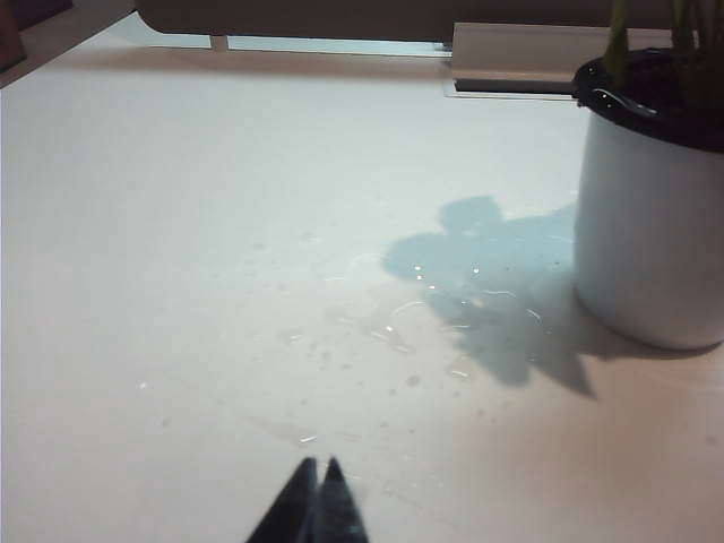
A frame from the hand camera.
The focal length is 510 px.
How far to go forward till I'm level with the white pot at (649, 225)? 15.1 cm along the approach axis.
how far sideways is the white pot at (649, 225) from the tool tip 13.3 cm right to line up with the white pot at (649, 225).
